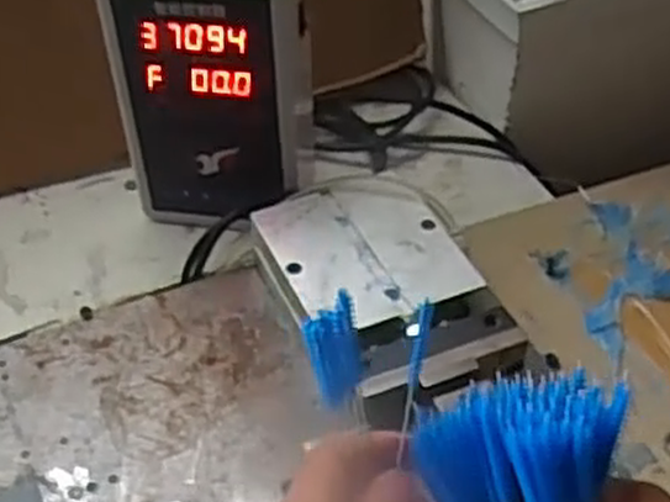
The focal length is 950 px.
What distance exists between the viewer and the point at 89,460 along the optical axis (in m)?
0.483

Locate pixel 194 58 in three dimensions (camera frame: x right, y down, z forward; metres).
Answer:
(-0.080, -0.108, 0.539)

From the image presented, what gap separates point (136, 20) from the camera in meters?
0.530

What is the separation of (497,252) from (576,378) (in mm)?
216

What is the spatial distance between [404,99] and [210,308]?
24.8cm

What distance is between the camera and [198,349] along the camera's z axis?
1.770 feet

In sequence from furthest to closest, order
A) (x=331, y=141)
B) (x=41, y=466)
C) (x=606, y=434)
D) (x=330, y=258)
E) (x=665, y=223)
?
1. (x=331, y=141)
2. (x=665, y=223)
3. (x=330, y=258)
4. (x=41, y=466)
5. (x=606, y=434)

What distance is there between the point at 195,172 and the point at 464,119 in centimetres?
21.7

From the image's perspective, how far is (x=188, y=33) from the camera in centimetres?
52.9

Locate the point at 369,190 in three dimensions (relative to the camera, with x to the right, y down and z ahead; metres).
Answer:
(0.020, -0.036, 0.579)

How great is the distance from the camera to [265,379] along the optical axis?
1.708 ft

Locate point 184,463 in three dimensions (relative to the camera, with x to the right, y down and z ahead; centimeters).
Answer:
(-7.8, 10.9, 48.1)

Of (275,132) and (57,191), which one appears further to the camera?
(57,191)

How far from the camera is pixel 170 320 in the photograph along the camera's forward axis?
1.822 feet

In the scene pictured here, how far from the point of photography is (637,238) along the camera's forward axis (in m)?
0.610

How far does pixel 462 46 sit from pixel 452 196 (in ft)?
0.432

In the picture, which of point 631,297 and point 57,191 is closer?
point 631,297

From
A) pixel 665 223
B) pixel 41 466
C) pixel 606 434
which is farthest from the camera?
pixel 665 223

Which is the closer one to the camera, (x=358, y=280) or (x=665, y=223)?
(x=358, y=280)

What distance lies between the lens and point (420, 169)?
2.221ft

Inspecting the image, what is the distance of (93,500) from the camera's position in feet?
1.530

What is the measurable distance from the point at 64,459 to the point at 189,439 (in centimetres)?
6.6

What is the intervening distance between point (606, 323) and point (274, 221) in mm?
198
